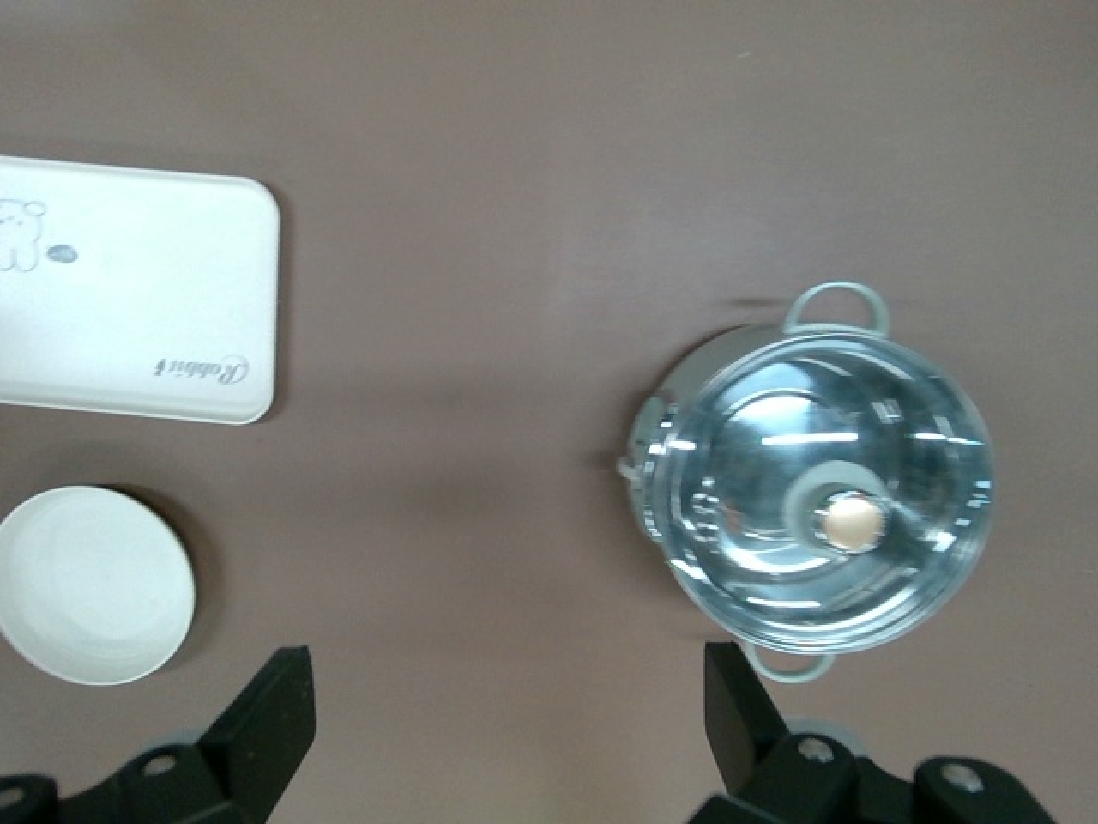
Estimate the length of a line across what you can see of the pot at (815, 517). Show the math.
Physical size ~ 23.8 cm
Edges: (687, 592), (938, 371)
Size in pixels = sqrt((938 - 687)**2 + (592 - 371)**2) = 334 px
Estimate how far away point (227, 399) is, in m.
0.610
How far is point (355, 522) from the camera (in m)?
0.627
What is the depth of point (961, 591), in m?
0.614
